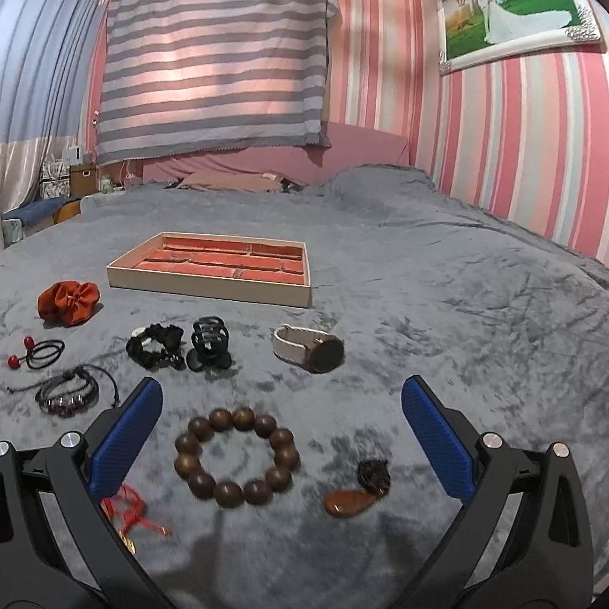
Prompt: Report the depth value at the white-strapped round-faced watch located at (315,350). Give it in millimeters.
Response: 291 mm.

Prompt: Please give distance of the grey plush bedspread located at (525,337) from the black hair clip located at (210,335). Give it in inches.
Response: 17.4 in.

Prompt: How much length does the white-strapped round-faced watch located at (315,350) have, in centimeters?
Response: 7.9 cm.

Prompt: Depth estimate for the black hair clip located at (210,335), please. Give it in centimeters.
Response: 26.9 cm.

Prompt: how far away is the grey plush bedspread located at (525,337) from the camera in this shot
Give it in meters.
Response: 0.318 m.

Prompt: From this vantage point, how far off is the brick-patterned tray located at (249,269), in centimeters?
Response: 54.1 cm.

